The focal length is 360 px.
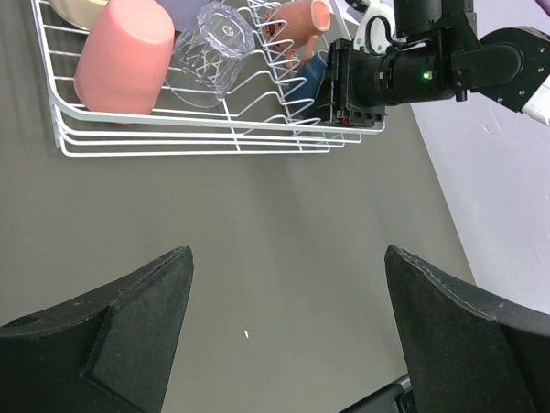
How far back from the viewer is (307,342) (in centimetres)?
43.2

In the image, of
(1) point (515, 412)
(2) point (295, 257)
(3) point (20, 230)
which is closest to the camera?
(1) point (515, 412)

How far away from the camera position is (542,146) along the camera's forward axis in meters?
0.667

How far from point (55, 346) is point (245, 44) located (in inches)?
14.67

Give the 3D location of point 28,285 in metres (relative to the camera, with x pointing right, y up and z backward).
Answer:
(-0.201, -0.064, -0.294)

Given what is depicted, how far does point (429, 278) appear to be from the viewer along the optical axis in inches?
4.02

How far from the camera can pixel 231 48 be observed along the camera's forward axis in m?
0.368

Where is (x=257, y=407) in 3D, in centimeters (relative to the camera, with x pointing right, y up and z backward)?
(-1.8, -20.9, -36.8)

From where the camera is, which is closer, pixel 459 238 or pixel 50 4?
pixel 50 4

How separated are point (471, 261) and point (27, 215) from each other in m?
0.806

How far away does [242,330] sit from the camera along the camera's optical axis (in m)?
0.389

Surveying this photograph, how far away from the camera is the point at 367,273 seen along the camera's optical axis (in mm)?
535

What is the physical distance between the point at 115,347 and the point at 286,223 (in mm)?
394

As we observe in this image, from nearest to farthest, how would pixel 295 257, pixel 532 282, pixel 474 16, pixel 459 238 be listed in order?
1. pixel 474 16
2. pixel 295 257
3. pixel 532 282
4. pixel 459 238

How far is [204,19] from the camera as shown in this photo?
0.360 m

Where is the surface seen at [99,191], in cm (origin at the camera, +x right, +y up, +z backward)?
(-17.1, 1.4, -35.2)

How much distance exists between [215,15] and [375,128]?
0.832ft

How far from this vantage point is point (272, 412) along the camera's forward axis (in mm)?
376

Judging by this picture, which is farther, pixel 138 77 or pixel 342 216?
pixel 342 216

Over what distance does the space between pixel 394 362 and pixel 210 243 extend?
0.322 m

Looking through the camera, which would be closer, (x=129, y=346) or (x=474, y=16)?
(x=129, y=346)

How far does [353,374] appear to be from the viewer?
0.455m

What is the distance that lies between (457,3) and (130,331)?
372mm
